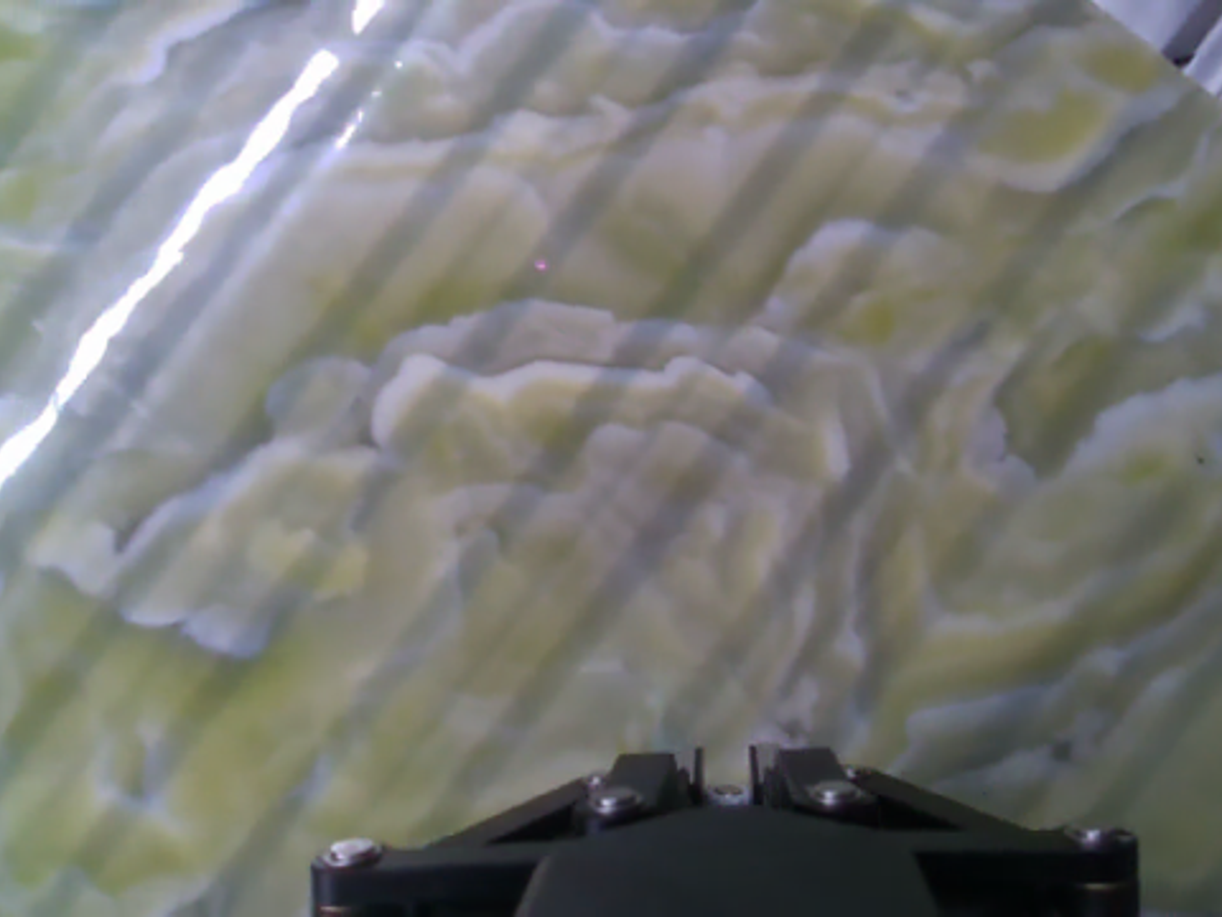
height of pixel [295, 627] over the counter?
0.0 centimeters.
